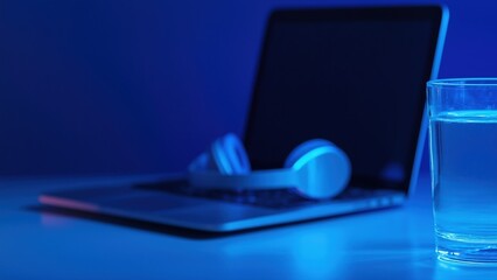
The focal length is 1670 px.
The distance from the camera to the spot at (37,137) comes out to 1.64 m.
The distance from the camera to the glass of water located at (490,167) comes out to 1.05 m.
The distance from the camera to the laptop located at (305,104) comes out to 1.44 m.
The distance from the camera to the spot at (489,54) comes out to 1.51 m.
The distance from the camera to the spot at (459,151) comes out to 1.06 m.
